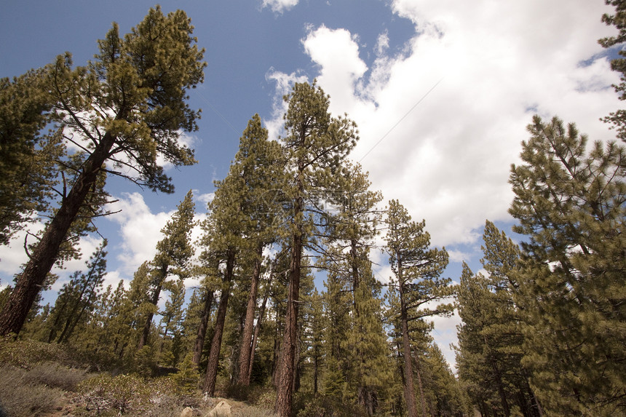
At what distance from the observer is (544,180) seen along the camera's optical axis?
7523mm

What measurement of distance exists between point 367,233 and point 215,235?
26.0ft

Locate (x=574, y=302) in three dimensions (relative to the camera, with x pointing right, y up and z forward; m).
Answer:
(7.20, -2.58, 6.55)

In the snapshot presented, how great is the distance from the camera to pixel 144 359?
15984 mm

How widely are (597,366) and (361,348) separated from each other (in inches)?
321

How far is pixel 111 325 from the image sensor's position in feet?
62.2

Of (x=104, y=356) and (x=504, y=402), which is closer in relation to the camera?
(x=104, y=356)

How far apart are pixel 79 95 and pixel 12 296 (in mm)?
6183

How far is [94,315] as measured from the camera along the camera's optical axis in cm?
2158

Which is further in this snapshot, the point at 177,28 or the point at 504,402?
the point at 504,402

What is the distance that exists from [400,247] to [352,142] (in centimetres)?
936

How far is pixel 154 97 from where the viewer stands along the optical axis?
32.0 feet

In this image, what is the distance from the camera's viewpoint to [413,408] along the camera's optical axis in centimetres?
1360

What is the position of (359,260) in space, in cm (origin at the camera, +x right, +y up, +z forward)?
(231, -258, 1170)

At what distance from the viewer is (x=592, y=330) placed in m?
5.85

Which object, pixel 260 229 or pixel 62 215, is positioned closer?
pixel 62 215

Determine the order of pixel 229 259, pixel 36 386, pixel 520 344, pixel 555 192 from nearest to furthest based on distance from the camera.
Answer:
pixel 36 386 → pixel 555 192 → pixel 229 259 → pixel 520 344

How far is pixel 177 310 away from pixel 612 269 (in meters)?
33.0

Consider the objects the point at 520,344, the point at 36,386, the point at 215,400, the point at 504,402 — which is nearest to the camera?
the point at 36,386

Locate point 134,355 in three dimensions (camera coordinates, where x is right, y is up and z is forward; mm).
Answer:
(-14308, -11773, 19047)

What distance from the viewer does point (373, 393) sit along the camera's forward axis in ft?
44.5

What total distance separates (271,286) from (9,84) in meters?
17.9

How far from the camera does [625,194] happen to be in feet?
19.6
